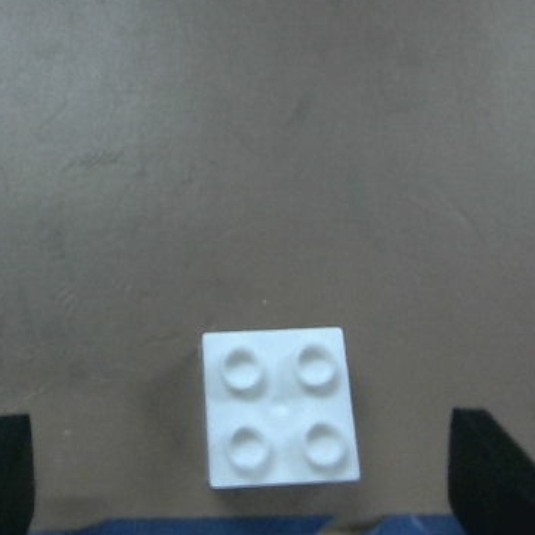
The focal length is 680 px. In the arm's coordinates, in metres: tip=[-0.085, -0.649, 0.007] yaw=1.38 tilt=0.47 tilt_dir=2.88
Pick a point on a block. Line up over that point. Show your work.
Block: pixel (280, 417)
Where the gripper would land: (238, 434)
Gap right in the image ≈ 0.008 m
Gap up in the image ≈ 0.002 m
Image right, in the arm's axes = (cos(yaw), sin(yaw)) = (cos(1.38), sin(1.38)) = (0.190, 0.982)
Image up, in the arm's axes = (-sin(yaw), cos(yaw)) = (-0.982, 0.190)
Move = gap right × image right + gap up × image up = 0.008 × (0.190, 0.982) + 0.002 × (-0.982, 0.190) = (0.000, 0.008) m
Goal = tip + move = (-0.085, -0.649) + (0.000, 0.008) = (-0.085, -0.641) m
Distance to move = √(0.000² + 0.008²) = 0.008 m
Lined up to begin with (within 0.02 m)? 0.008 < 0.02, so yes
